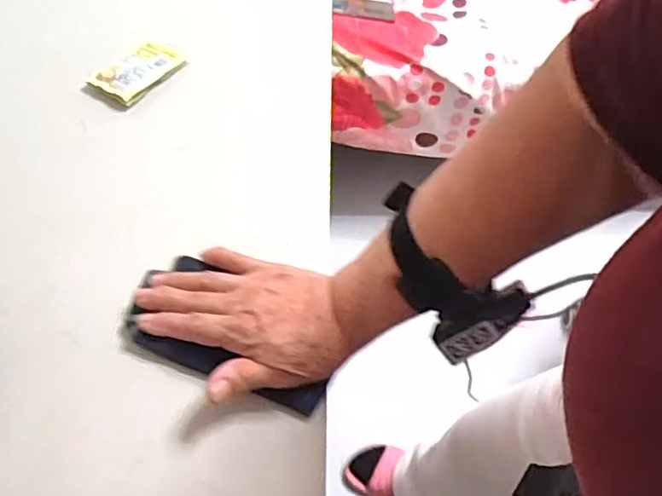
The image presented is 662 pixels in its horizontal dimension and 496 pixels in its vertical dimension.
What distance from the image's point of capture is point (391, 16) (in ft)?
3.958

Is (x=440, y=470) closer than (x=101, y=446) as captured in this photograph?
No

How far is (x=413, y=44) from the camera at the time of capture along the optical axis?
3.723 ft

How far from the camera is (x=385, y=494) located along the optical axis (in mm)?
1094

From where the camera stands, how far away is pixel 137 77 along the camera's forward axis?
574 millimetres

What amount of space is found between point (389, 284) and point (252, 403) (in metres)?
0.135

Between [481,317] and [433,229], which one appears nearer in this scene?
[433,229]

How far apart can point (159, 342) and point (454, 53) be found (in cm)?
90.7

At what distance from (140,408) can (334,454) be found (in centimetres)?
81.7

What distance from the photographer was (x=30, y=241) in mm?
477

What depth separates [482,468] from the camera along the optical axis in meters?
0.667

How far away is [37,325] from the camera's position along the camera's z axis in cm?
43.5

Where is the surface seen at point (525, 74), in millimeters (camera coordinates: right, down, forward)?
(378, -338, 1147)

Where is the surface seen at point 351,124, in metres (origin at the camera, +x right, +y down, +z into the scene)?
(0.043, -0.253, 1.211)

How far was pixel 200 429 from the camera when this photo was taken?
404 millimetres

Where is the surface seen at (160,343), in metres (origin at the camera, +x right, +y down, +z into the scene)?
(-0.123, 0.070, 0.427)

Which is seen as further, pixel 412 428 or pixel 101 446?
pixel 412 428

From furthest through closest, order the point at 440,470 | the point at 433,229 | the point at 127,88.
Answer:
the point at 440,470, the point at 127,88, the point at 433,229

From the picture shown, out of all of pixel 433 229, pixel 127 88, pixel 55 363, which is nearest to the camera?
pixel 433 229

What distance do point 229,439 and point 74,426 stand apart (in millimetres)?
104

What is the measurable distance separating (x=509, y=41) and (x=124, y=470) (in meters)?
1.070

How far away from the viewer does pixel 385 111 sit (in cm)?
118.5

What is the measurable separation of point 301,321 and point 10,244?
257 mm
